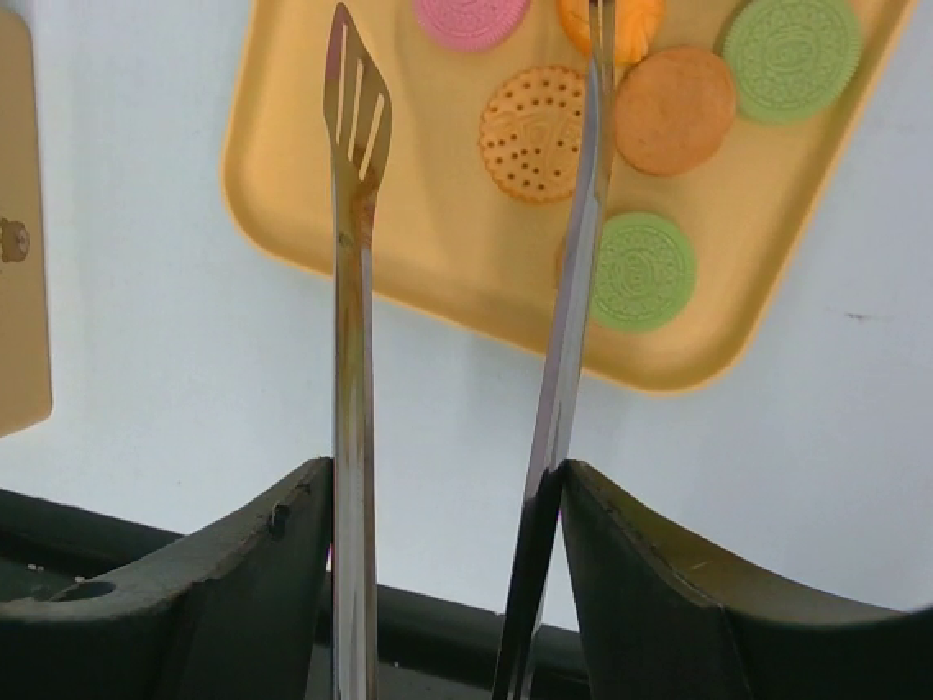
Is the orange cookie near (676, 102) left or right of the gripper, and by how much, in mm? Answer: right 80
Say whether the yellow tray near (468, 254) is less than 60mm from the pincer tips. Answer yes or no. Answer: no
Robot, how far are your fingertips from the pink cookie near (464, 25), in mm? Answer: 174
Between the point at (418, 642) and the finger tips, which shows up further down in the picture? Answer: the point at (418, 642)
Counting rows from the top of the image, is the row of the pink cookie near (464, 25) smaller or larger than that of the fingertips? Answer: smaller
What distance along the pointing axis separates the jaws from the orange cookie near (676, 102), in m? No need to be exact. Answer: 0.14
